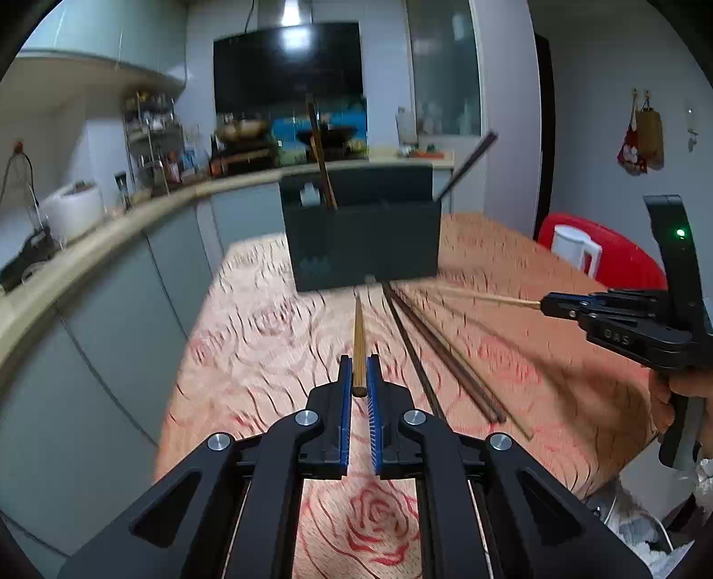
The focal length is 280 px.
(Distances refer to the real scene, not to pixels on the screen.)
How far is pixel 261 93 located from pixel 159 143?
0.624 metres

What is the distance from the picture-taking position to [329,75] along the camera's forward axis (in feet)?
3.964

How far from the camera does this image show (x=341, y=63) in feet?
3.868

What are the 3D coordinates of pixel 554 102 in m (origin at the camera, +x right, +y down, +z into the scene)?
(1.625, -1.557, 1.446)

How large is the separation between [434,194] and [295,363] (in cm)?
116.2

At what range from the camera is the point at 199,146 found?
135.0 cm

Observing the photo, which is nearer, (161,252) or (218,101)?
(161,252)

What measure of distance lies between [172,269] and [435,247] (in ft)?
2.917

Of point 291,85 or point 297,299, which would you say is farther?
point 291,85

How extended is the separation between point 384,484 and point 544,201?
2572 mm

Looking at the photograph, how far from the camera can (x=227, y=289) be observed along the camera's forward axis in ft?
1.359

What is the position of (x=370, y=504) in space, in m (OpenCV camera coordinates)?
(0.010, 0.143, 0.145)

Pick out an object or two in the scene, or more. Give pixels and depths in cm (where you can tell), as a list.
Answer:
- kitchen counter [109,227]
- dark utensil holder box [363,236]: 35.6 cm
- rice cooker [72,209]
- rose-patterned tablecloth [266,340]: 30.4 cm
- light wooden chopstick [358,340]

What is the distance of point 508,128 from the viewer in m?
0.836

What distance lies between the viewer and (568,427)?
167 mm

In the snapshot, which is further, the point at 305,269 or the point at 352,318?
the point at 305,269

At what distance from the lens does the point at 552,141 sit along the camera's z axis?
1645 millimetres

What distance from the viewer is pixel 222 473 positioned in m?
0.049
